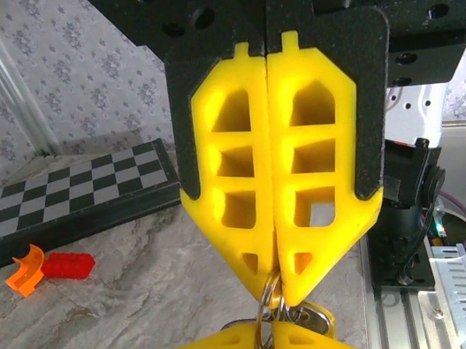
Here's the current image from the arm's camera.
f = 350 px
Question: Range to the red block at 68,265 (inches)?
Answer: 19.0 in

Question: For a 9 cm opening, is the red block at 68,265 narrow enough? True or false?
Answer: true

